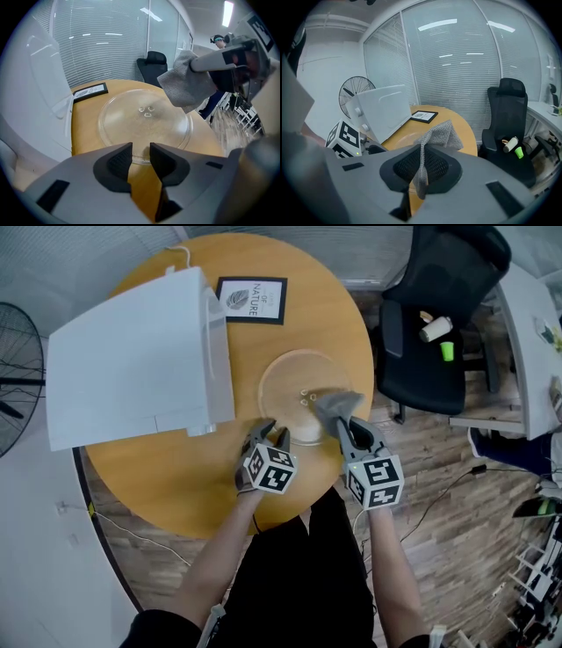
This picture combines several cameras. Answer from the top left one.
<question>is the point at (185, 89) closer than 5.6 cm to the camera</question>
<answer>no</answer>
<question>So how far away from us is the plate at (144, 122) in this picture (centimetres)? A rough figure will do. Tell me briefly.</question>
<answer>Approximately 16 cm.</answer>
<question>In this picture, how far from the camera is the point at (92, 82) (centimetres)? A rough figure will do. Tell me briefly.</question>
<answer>Roughly 43 cm from the viewpoint.</answer>
